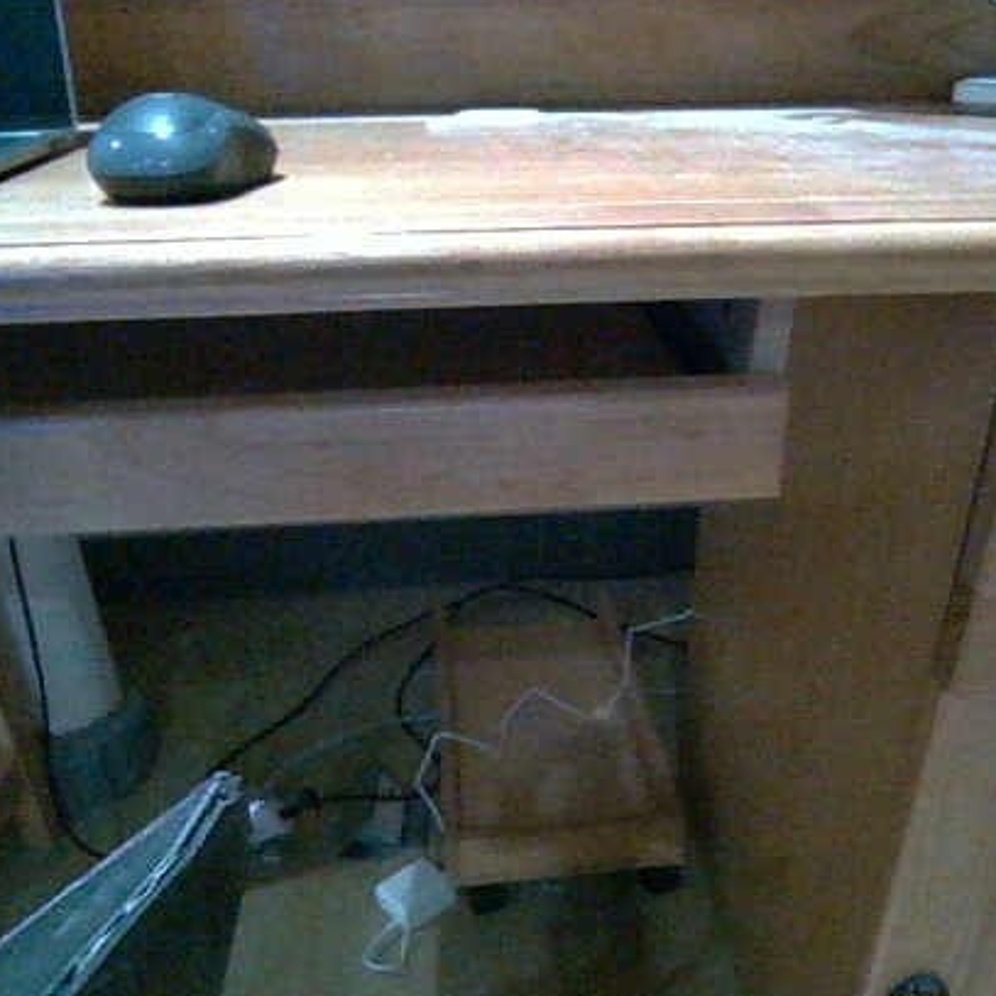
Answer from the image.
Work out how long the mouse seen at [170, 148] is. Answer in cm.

It comes to about 7.8 cm.

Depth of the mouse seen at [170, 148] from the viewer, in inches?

14.9 in or so.

